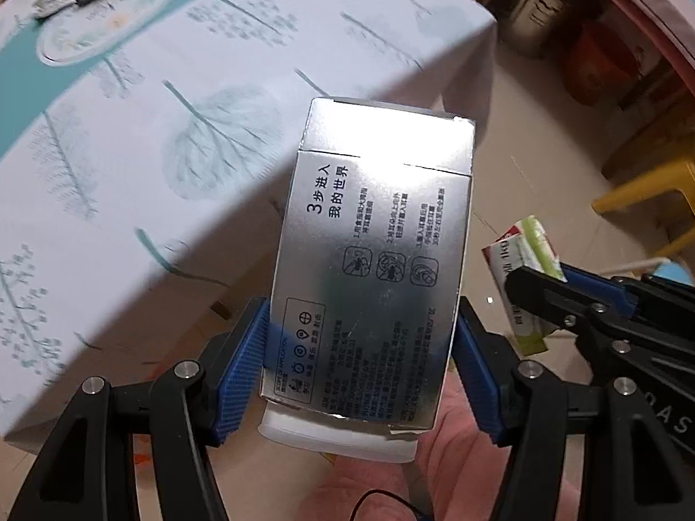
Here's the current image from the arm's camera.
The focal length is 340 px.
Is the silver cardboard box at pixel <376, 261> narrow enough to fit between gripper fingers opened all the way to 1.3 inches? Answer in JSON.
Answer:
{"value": false}
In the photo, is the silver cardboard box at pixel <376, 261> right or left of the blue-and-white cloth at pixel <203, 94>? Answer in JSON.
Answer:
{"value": "right"}
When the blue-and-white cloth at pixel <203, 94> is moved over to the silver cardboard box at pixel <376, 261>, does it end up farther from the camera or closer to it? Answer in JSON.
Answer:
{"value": "closer"}
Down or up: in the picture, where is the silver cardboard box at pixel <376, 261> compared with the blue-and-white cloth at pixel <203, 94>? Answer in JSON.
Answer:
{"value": "down"}
